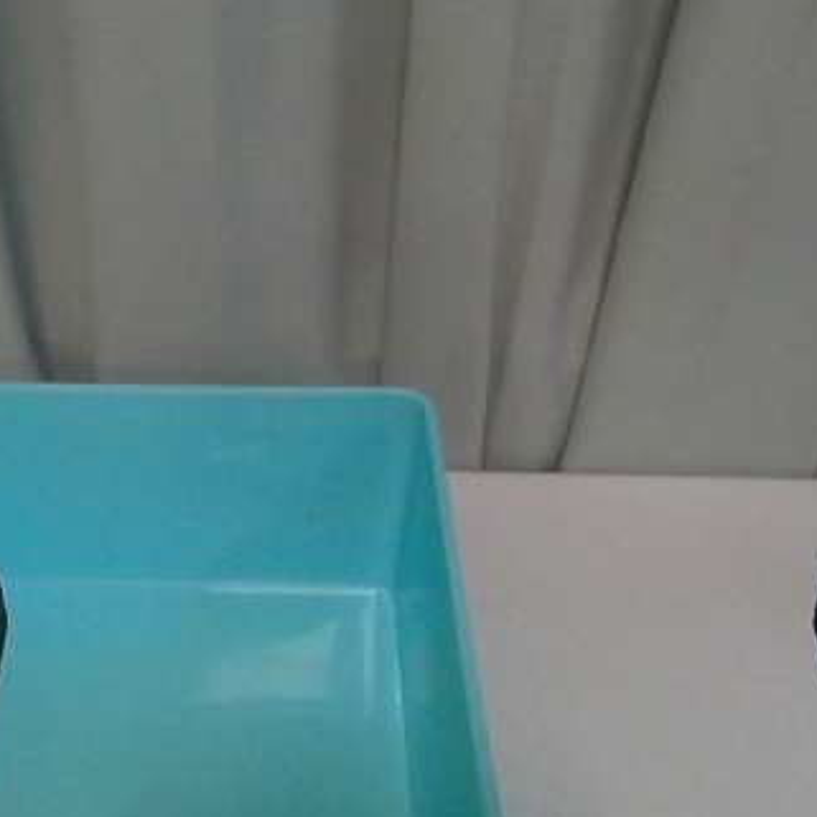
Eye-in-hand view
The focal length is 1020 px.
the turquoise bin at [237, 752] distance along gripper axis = 178 mm
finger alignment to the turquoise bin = 33 mm to the left; 249 mm down
